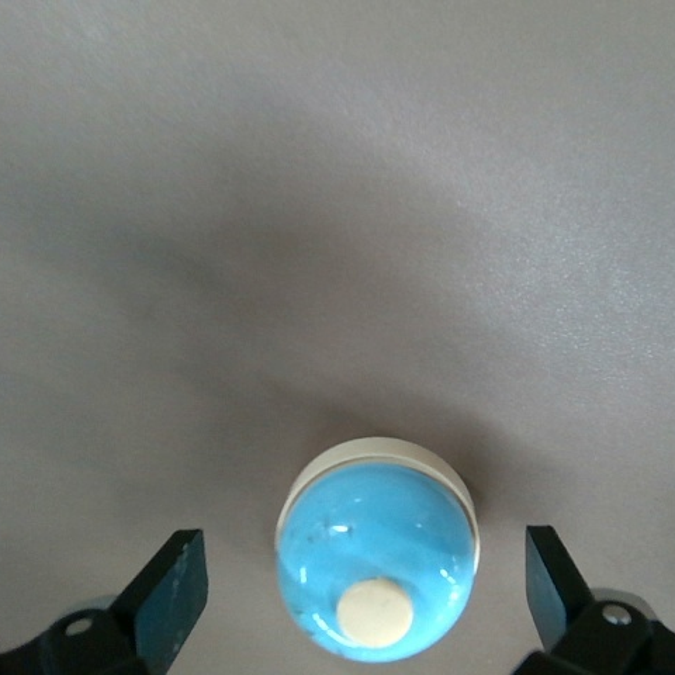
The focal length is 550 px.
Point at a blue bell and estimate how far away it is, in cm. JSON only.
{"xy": [378, 549], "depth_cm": 14.1}
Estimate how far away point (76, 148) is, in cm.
15.7
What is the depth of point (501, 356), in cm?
16.7
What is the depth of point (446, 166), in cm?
15.7
